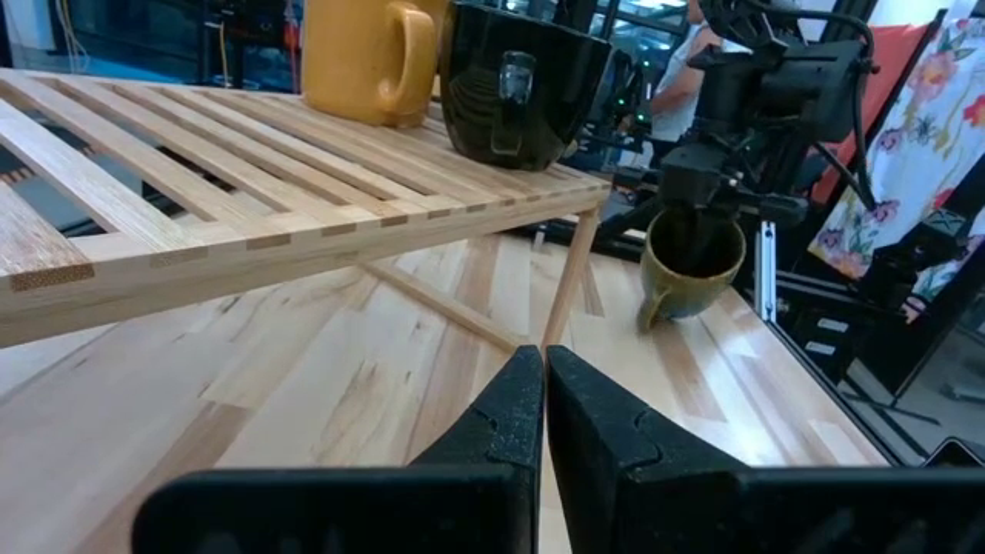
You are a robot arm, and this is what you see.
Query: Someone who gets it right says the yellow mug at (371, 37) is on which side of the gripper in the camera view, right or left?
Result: left
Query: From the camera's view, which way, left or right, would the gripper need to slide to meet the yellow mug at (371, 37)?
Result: left
